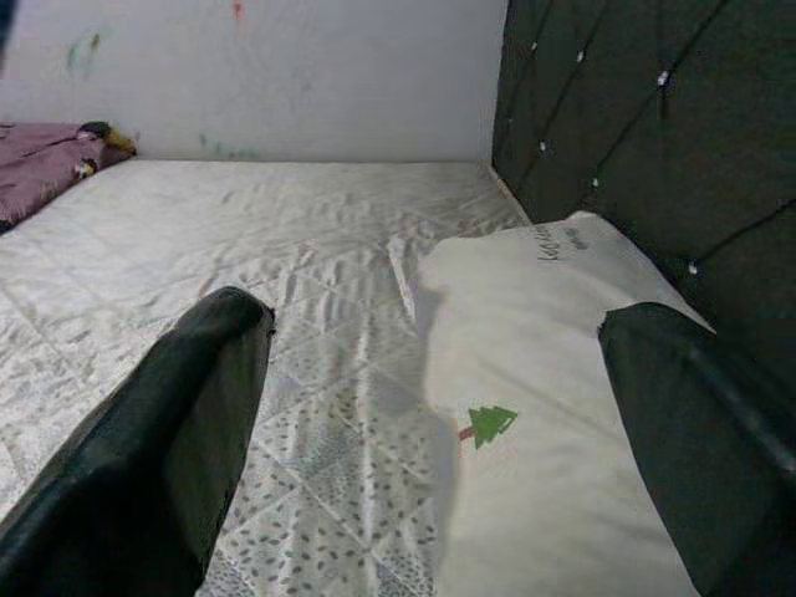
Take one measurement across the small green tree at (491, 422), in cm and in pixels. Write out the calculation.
Physical span ≈ 4.5 cm
Edges: (469, 430), (516, 414)
Span in the image = sqrt((516 - 469)^2 + (430 - 414)^2) = 50 px
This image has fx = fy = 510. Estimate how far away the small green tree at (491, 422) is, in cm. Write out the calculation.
Depth = focal length * physical span / span in the image = 510 * 4.5 / 50 = 45.9 cm
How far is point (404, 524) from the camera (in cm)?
48.7
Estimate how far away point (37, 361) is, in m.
0.683
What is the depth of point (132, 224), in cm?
106.9
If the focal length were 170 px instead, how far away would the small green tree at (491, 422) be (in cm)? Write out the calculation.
Depth = focal length * physical span / span in the image = 170 * 4.5 / 50 = 15.3 cm
